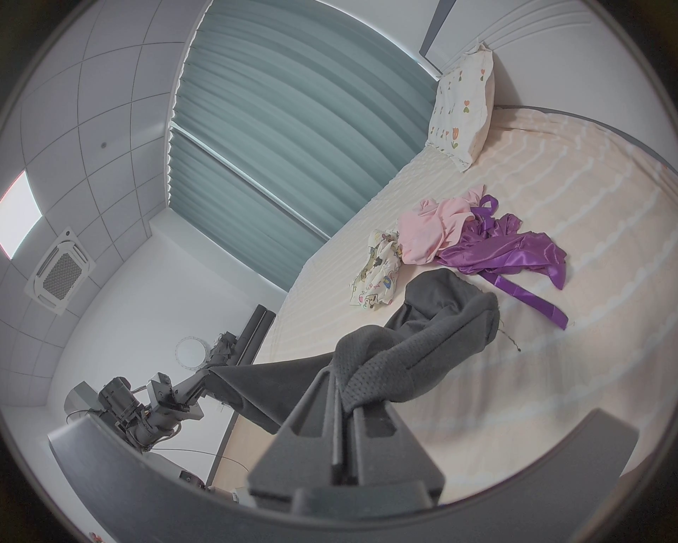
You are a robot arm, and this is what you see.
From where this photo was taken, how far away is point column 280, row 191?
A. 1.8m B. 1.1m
A
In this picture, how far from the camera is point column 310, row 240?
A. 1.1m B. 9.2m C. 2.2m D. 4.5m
C
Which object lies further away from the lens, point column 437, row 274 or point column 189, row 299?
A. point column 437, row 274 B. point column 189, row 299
B
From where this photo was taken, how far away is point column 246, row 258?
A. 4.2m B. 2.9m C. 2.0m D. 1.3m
B
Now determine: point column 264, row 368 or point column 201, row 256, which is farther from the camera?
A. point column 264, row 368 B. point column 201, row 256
B
